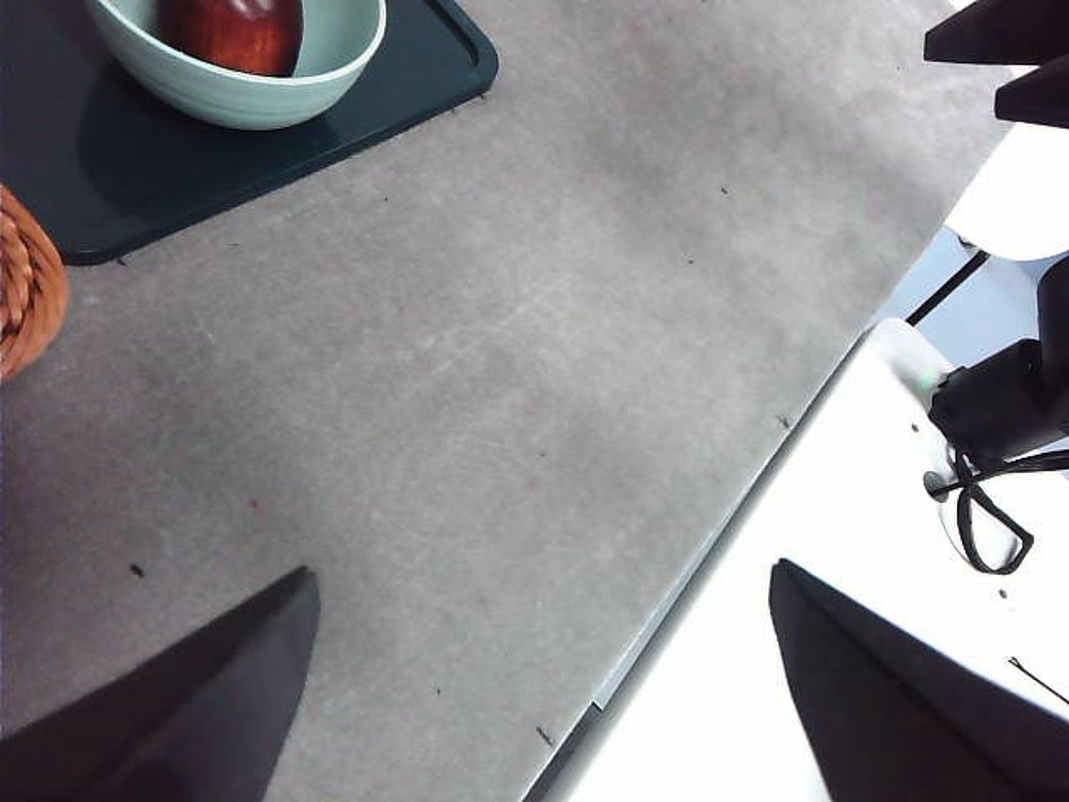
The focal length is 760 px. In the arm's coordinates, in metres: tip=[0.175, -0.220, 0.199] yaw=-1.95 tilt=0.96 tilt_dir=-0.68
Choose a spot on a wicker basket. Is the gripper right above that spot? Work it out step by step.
Wicker basket: pixel (35, 291)
Spot straight below the gripper: (351, 734)
Error right in the picture ≈ -0.117 m
Error up in the picture ≈ 0.103 m
Picture right, in the arm's axes = (cos(yaw), sin(yaw)) = (cos(-1.95), sin(-1.95)) = (-0.370, -0.929)
Picture up, in the arm's axes = (-sin(yaw), cos(yaw)) = (0.929, -0.370)
Move = error right × picture right + error up × picture up = -0.117 × (-0.370, -0.929) + 0.103 × (0.929, -0.370) = (0.139, 0.071) m
Target = tip + move = (0.175, -0.220) + (0.139, 0.071) = (0.314, -0.149) m
Distance to move = √(0.139² + 0.071²) = 0.156 m
Lined up (within 0.02 m)? 0.156 ≥ 0.02, so no
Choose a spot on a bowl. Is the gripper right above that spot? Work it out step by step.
Bowl: pixel (343, 29)
Spot straight below the gripper: (351, 734)
Error right in the picture ≈ -0.052 m
Error up in the picture ≈ 0.292 m
Picture right, in the arm's axes = (cos(yaw), sin(yaw)) = (cos(-1.95), sin(-1.95)) = (-0.370, -0.929)
Picture up, in the arm's axes = (-sin(yaw), cos(yaw)) = (0.929, -0.370)
Move = error right × picture right + error up × picture up = -0.052 × (-0.370, -0.929) + 0.292 × (0.929, -0.370) = (0.291, -0.060) m
Target = tip + move = (0.175, -0.220) + (0.291, -0.060) = (0.466, -0.280) m
Distance to move = √(0.291² + (-0.060)²) = 0.297 m
Lined up (within 0.02 m)? 0.297 ≥ 0.02, so no
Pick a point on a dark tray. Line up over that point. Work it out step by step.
Dark tray: pixel (112, 167)
Spot straight below the gripper: (351, 734)
Error right in the picture ≈ -0.126 m
Error up in the picture ≈ 0.204 m
Picture right, in the arm's axes = (cos(yaw), sin(yaw)) = (cos(-1.95), sin(-1.95)) = (-0.370, -0.929)
Picture up, in the arm's axes = (-sin(yaw), cos(yaw)) = (0.929, -0.370)
Move = error right × picture right + error up × picture up = -0.126 × (-0.370, -0.929) + 0.204 × (0.929, -0.370) = (0.236, 0.042) m
Target = tip + move = (0.175, -0.220) + (0.236, 0.042) = (0.411, -0.178) m
Distance to move = √(0.236² + 0.042²) = 0.240 m
Lined up to begin with (within 0.02 m)? 0.240 ≥ 0.02, so no
